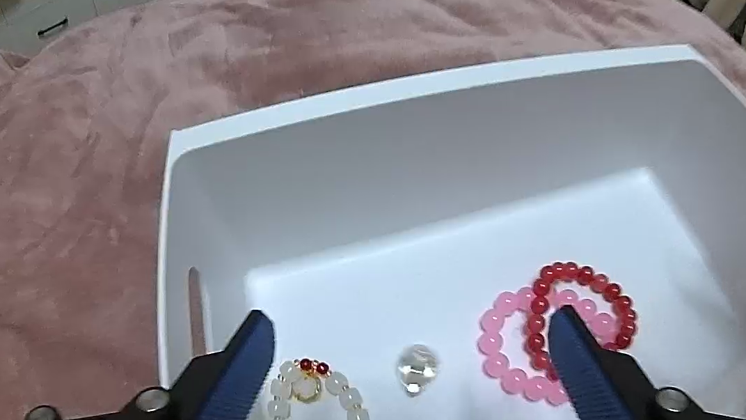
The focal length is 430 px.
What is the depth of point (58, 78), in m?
0.314
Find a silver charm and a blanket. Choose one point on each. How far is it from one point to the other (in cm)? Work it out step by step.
Silver charm: pixel (416, 368), depth ≈ 19.9 cm
Blanket: pixel (56, 305), depth ≈ 18.6 cm
Gap across the image ≈ 21.5 cm
Depth gap = 19.9 − 18.6 = 1.3 cm
Total distance = √(gap across the image² + depth gap²) = √(21.5² + 1.3²) = 21.5 cm
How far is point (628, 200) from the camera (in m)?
0.260
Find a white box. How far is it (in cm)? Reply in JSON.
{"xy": [374, 216], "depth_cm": 21.9}
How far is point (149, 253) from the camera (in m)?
0.219
